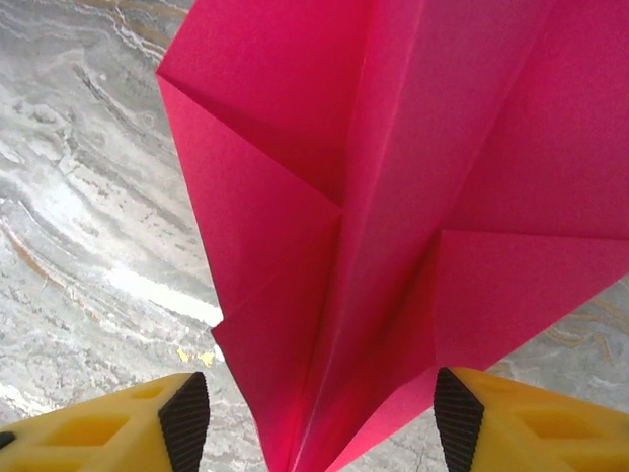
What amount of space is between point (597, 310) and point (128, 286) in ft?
0.439

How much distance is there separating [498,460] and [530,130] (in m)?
0.064

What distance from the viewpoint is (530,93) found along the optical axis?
8.0 centimetres

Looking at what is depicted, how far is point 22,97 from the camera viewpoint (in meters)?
0.114

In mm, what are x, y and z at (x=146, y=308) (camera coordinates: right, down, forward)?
(-52, 22, 121)

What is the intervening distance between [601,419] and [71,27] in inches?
5.94

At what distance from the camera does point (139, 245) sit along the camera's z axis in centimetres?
11.8

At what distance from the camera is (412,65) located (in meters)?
0.070

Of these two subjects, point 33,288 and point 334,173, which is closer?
point 334,173

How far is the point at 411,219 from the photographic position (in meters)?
0.085

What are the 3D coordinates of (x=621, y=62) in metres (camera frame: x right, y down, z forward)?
(0.061, -0.035, 0.078)

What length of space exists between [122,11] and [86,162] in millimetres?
43

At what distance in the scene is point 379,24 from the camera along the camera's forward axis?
77 mm

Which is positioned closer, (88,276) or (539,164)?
(539,164)

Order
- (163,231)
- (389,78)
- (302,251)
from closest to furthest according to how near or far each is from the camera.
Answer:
(389,78), (302,251), (163,231)

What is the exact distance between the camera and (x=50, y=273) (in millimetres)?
123

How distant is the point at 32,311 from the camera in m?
0.127

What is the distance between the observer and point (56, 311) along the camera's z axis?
0.126m

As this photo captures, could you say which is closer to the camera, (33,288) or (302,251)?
(302,251)

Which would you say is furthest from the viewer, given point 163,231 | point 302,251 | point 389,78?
point 163,231

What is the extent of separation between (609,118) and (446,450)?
0.080 meters

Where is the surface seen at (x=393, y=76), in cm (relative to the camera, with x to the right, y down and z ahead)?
(1.5, -2.9, 7.3)

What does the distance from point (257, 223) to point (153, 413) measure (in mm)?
44
